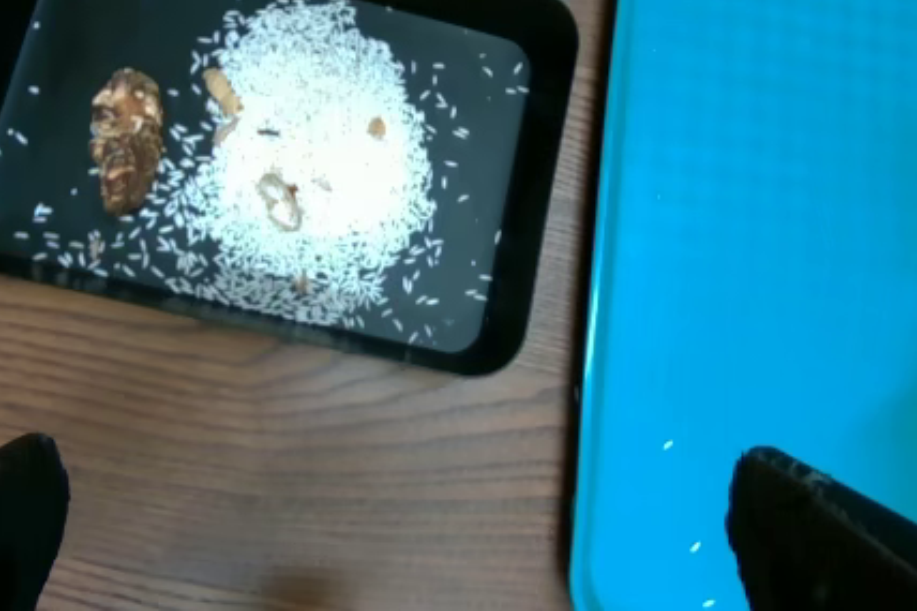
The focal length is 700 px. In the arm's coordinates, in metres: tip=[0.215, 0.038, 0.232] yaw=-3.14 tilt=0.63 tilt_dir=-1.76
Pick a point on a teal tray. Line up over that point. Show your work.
Teal tray: at (849, 41)
Going straight down, the gripper lands at: (328, 380)
Gap right in the image: about 0.292 m
Gap up in the image: about 0.190 m
Image right, in the arm's axes = (cos(yaw), sin(yaw)) = (cos(-3.14), sin(-3.14)) = (-1.000, -0.002)
Image up, in the arm's axes = (-sin(yaw), cos(yaw)) = (0.002, -1.000)
Move = gap right * image right + gap up * image up = 0.292 * (-1.000, -0.002) + 0.190 * (0.002, -1.000) = (-0.292, -0.191) m
Goal = tip + move = (0.215, 0.038) + (-0.292, -0.191) = (-0.077, -0.153) m
Length of the move = sqrt((-0.292)^2 + (-0.191)^2) = 0.349 m
Lined up to begin with (within 0.02 m)? 0.349 >= 0.02, so no
